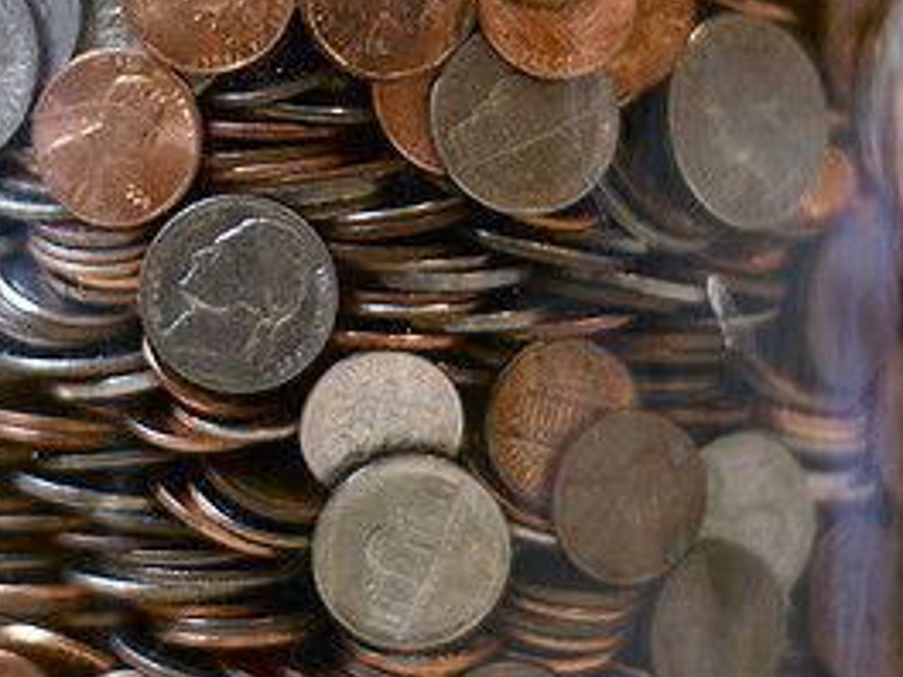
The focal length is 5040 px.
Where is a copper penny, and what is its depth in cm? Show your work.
Position in the image: (552, 408)
Endpoints: (501, 480), (596, 347)
Apparent size = √((596 − 501)² + (480 − 347)²) = 163 px
Physical size ≈ 1.8 cm
Depth = focal length × physical size ÷ apparent size = 5040 × 1.8 ÷ 163 = 55.7 cm
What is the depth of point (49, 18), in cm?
54.9
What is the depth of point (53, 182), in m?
0.548
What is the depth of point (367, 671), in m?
0.545
